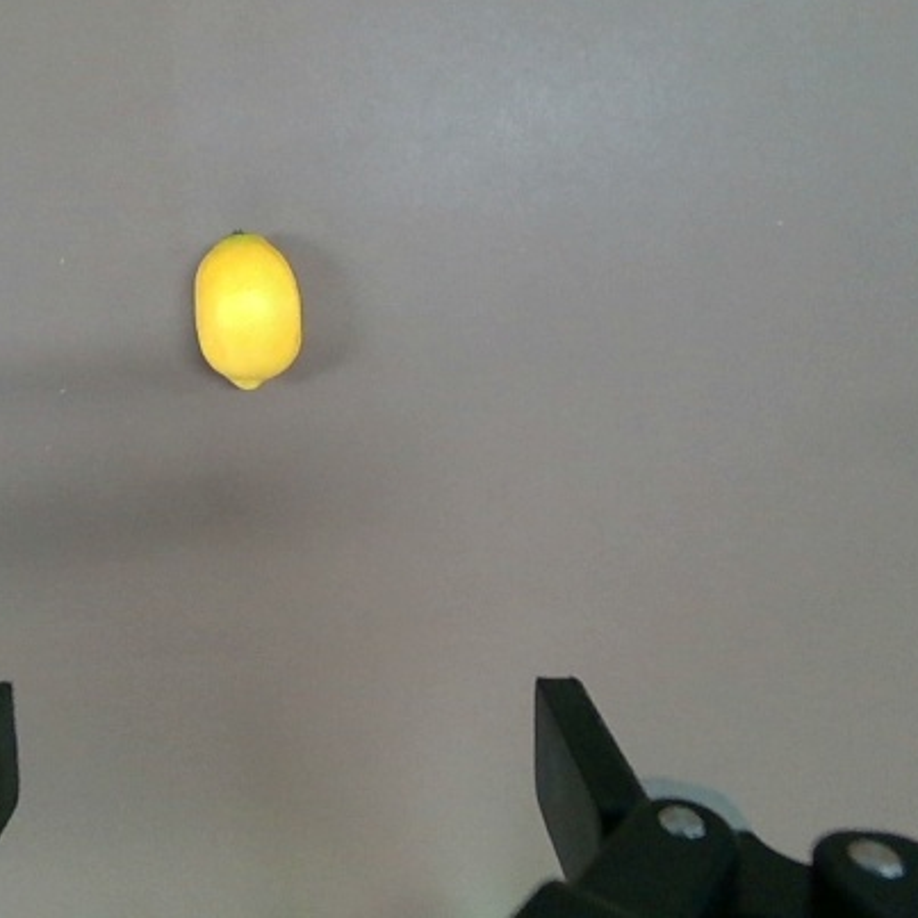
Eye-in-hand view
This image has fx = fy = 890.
| end effector to the lemon seen at <249, 304> axial (cm) | 34.5 |
| TCP correction for the lemon seen at <249, 304> (cm) | 3.4 to the left and 6.0 up |
